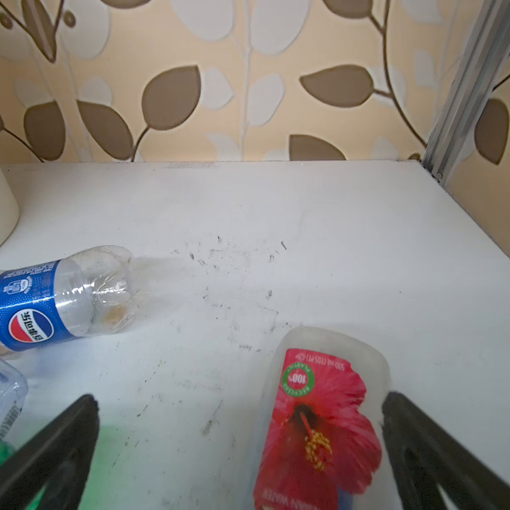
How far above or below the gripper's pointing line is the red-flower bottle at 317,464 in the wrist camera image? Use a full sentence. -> To bring the jaws onto the red-flower bottle at 317,464 vertically in the wrist view, the gripper should travel 3.3 cm down.
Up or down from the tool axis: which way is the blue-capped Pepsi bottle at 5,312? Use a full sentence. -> In the gripper frame, pointing straight at the blue-capped Pepsi bottle at 5,312 requires the gripper to move down.
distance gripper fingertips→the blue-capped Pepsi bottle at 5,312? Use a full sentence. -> The distance from the fingertips to the blue-capped Pepsi bottle at 5,312 is 18.2 cm.
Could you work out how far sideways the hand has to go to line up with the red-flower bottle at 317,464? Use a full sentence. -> I need to move sideways to line up with the red-flower bottle at 317,464, and the move is 3.0 cm to the right.
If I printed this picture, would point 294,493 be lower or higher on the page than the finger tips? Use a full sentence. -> Point 294,493 is lower in the picture.
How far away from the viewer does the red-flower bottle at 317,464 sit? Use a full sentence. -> The camera is separated from the red-flower bottle at 317,464 by 11.1 cm.
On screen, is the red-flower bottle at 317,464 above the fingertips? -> No.
